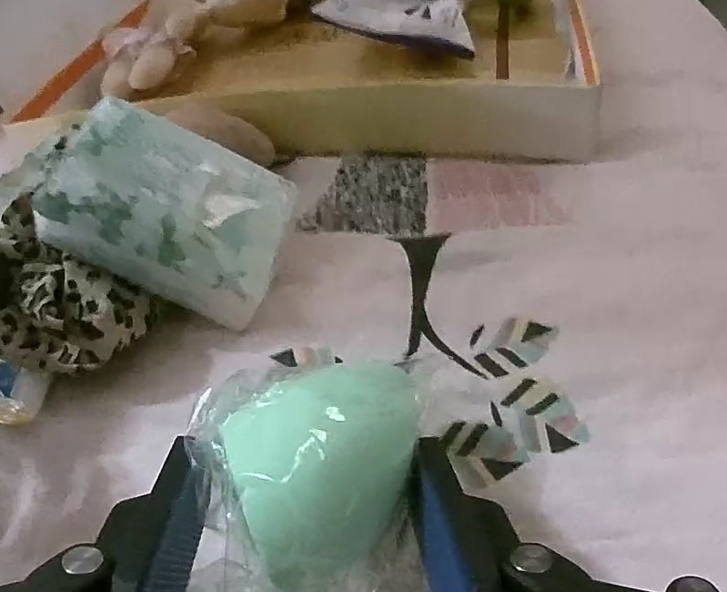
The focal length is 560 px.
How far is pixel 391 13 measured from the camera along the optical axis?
24.8 cm

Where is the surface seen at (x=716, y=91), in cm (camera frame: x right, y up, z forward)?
(18.3, 10.4, 23.3)

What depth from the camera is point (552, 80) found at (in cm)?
24.0

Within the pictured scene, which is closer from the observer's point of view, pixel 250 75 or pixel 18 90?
pixel 250 75

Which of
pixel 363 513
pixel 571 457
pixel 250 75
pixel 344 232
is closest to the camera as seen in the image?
pixel 363 513

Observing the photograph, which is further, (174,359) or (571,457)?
(174,359)

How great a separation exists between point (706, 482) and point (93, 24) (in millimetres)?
618

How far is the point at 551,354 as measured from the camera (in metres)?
0.156

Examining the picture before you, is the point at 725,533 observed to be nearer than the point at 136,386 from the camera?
Yes

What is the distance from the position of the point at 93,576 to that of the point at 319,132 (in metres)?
0.195

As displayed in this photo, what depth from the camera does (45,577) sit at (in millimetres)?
65

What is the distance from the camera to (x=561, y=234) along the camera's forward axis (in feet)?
0.609

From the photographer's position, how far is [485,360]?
0.159 metres

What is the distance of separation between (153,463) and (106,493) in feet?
0.057

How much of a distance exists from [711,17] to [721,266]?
0.829 feet

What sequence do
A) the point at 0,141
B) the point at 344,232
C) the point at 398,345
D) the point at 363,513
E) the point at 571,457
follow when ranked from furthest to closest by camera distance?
the point at 0,141 > the point at 344,232 > the point at 398,345 > the point at 571,457 > the point at 363,513

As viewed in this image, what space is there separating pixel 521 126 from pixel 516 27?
4.55 inches

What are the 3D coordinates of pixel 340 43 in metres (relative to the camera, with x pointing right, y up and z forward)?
(-0.011, 0.143, 0.297)

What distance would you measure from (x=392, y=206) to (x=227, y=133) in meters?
0.071

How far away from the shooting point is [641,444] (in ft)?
0.437

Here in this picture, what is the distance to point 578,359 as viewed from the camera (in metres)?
0.154

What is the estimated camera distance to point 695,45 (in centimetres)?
26.7

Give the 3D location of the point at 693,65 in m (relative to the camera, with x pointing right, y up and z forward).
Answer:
(0.183, 0.125, 0.251)
